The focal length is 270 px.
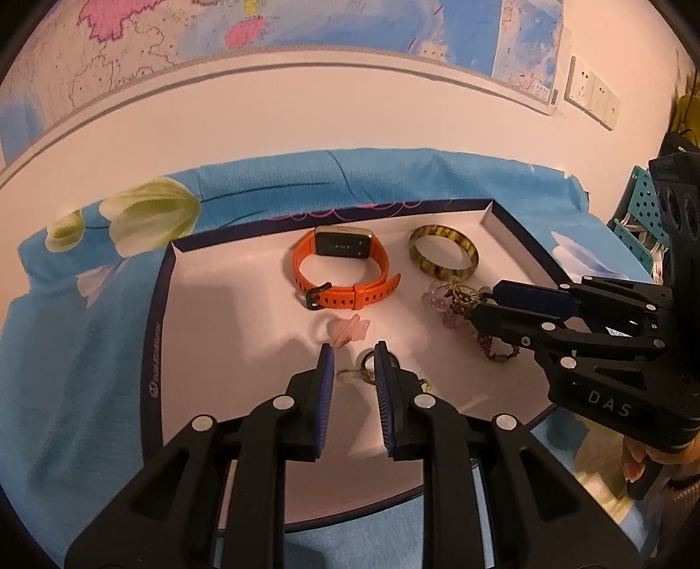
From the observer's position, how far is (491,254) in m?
0.227

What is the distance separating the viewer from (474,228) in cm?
25.2

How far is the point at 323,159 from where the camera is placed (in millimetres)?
248

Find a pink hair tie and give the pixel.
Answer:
(348, 329)

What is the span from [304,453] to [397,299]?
5.09 inches

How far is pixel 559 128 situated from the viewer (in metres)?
0.295

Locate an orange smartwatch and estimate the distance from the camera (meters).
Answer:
(341,272), 0.195 meters

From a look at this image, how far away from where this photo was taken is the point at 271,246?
197 mm

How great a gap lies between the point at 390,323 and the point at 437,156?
0.723ft

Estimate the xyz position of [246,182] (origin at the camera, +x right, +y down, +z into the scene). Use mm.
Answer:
(-102, -96, 233)

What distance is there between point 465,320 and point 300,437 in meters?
0.133

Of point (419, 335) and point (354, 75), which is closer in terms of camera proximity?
point (419, 335)

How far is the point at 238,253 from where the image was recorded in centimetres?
19.1

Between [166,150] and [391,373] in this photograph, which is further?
[166,150]

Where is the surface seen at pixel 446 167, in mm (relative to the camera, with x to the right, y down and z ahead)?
(113, -136, 287)

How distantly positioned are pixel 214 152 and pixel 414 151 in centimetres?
21.7

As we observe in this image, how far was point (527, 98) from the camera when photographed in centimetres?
25.1

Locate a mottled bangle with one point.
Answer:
[444, 258]

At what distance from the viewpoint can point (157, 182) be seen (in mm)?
205

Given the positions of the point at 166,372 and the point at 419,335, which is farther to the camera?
the point at 419,335
